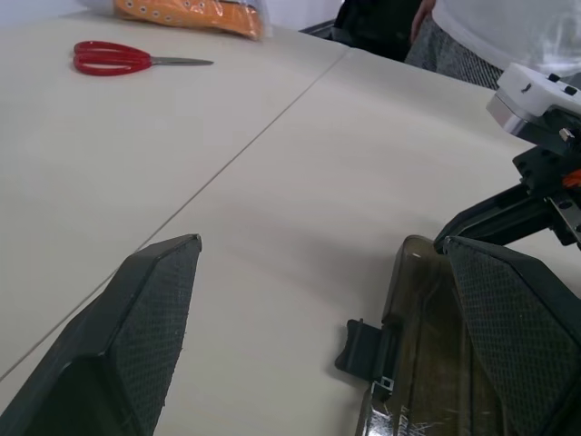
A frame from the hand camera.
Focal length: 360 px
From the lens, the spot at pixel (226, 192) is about 11.4in away.
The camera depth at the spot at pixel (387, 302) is 9.0in.
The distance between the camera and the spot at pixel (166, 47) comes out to 19.1in.
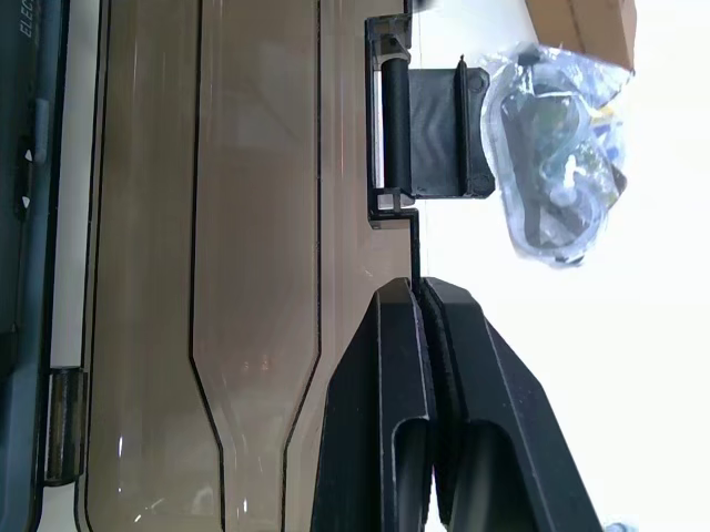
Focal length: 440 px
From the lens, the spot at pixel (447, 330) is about 2.7in away.
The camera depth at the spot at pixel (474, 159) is 3.8in.
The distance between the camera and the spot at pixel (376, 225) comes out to 4.1in.
